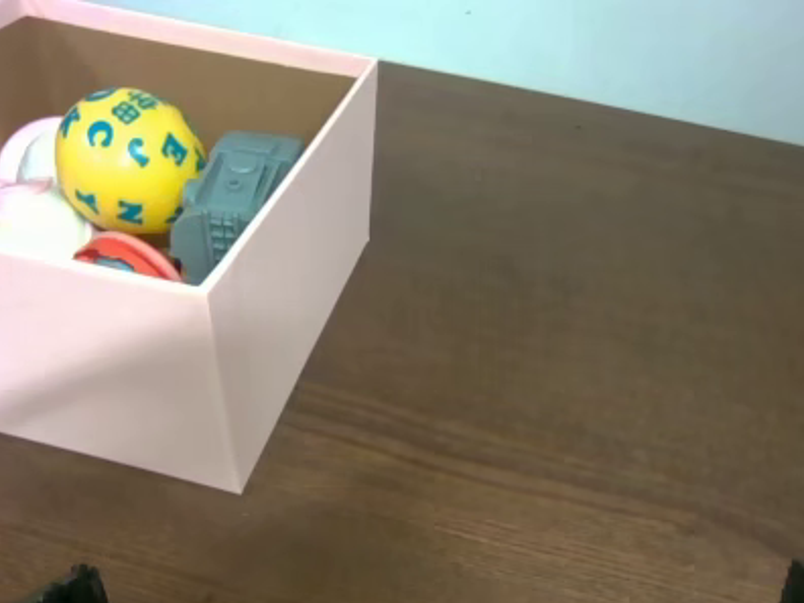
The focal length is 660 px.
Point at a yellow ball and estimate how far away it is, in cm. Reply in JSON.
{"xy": [130, 151], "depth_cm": 28.3}
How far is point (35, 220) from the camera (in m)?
0.291
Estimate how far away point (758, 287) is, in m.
0.404
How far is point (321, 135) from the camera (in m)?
0.259
